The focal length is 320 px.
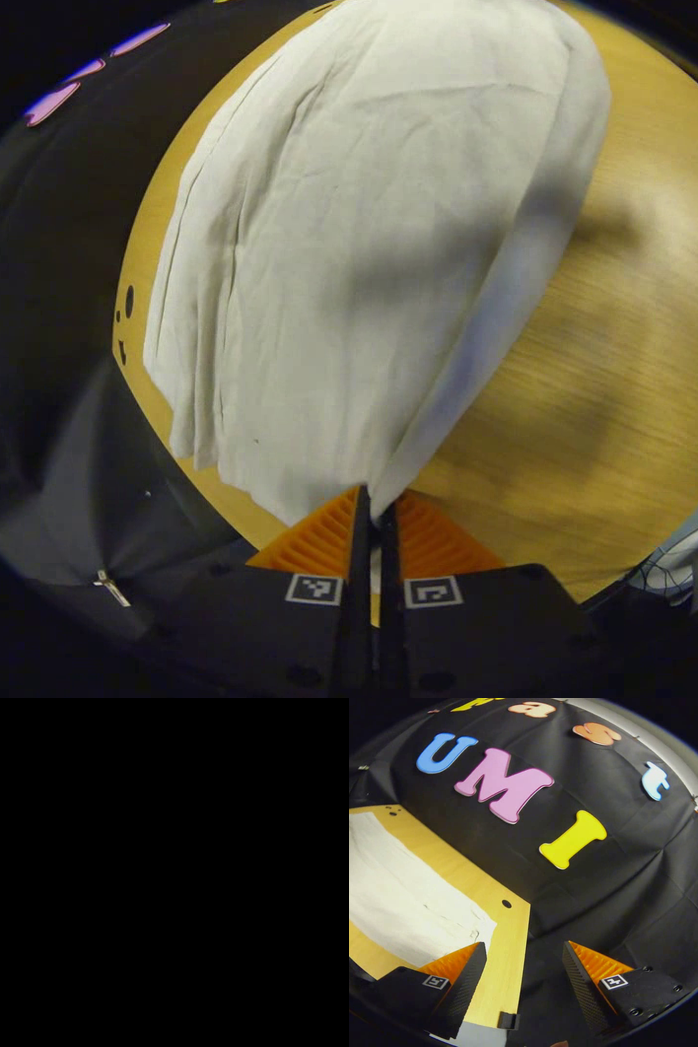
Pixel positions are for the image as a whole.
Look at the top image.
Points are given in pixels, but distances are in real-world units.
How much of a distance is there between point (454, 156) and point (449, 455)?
0.488 ft

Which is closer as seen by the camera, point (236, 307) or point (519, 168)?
point (519, 168)

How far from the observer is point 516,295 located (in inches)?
3.80

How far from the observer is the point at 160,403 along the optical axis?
1.155 ft

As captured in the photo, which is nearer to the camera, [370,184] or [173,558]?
[370,184]

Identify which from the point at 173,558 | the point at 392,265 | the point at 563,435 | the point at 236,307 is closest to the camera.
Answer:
the point at 563,435

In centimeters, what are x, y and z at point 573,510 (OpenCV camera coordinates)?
(8.6, 7.3, 8.5)

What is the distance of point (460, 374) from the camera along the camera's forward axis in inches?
4.34

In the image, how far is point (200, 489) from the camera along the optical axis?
0.935ft

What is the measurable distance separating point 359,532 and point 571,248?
14.1 cm

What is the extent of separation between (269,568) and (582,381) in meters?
0.12

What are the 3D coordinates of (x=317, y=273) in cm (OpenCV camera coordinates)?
(-1.7, -4.5, 15.9)

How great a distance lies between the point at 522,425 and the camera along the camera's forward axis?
10.1 centimetres

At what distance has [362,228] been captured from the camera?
0.465 ft

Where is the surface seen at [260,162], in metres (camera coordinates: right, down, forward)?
(-0.068, -0.150, 0.182)

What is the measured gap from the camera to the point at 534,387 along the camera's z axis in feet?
0.32

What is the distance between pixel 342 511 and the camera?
0.377ft

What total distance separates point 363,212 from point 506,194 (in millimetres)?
70

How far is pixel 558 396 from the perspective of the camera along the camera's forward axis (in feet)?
0.30

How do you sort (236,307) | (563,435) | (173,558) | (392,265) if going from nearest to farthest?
(563,435)
(392,265)
(236,307)
(173,558)

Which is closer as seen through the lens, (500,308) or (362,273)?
(500,308)

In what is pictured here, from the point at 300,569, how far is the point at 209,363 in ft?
0.61

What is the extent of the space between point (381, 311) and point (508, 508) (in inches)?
4.37
